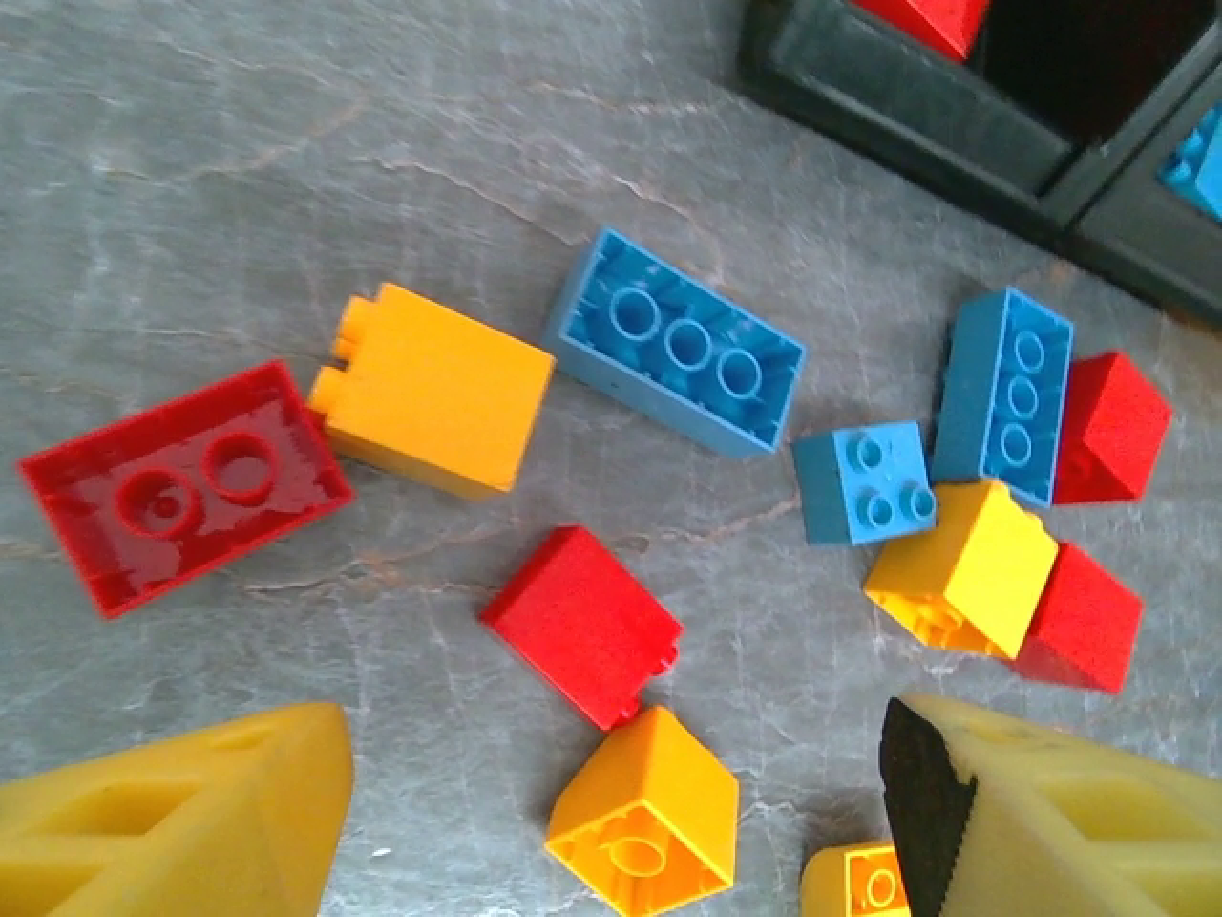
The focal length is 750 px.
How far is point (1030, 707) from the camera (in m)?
0.251
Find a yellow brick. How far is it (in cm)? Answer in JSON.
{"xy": [434, 402], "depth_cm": 15.1}
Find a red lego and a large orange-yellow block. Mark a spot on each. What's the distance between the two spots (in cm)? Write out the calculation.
Red lego: pixel (172, 491), depth ≈ 14.7 cm
Large orange-yellow block: pixel (961, 583), depth ≈ 20.2 cm
Offset across the image ≈ 18.4 cm
Depth offset = 20.2 - 14.7 = 5.5 cm
Distance = sqrt(offset across the image^2 + depth offset^2) = sqrt(18.4^2 + 5.5^2) = 19.2 cm
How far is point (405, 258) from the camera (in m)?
0.184
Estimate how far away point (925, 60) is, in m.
0.202
